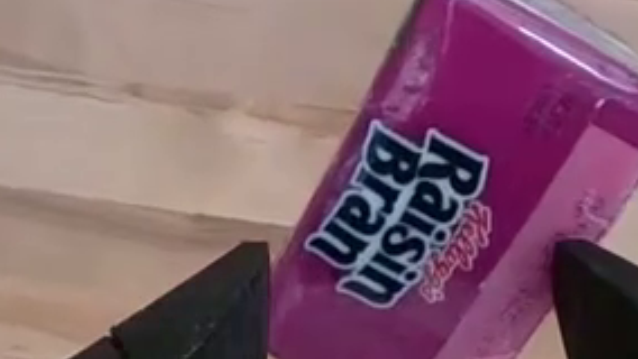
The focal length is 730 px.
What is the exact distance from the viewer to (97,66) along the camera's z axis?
0.245 metres

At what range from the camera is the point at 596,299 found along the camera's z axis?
0.297 feet

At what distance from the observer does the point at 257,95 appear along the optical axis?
0.238 m

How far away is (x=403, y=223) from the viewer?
0.362ft

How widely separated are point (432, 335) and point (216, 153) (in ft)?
0.481

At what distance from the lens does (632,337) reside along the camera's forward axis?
8.2 centimetres

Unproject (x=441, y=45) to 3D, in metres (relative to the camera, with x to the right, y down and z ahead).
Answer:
(0.018, -0.019, 0.103)

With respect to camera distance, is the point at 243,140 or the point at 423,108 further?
the point at 243,140

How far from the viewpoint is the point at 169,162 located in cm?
25.2

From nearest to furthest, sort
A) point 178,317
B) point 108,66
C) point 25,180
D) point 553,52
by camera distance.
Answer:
1. point 178,317
2. point 553,52
3. point 108,66
4. point 25,180

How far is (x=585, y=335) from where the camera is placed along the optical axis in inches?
3.70

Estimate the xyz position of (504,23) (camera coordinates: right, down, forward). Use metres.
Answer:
(0.026, -0.022, 0.100)

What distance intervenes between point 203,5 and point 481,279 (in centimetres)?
15.2

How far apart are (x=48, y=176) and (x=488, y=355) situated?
0.636 ft

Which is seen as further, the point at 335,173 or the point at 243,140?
the point at 243,140

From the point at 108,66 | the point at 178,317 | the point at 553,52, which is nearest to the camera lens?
the point at 178,317

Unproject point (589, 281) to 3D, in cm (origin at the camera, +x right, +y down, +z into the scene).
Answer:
(3.5, 1.3, 9.3)

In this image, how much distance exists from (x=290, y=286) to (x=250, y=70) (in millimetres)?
129

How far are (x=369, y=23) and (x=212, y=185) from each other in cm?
7.8

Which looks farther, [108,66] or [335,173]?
[108,66]

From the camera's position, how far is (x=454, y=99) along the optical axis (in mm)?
104

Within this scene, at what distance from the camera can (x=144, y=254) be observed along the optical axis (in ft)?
0.877

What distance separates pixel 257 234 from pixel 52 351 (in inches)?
3.95
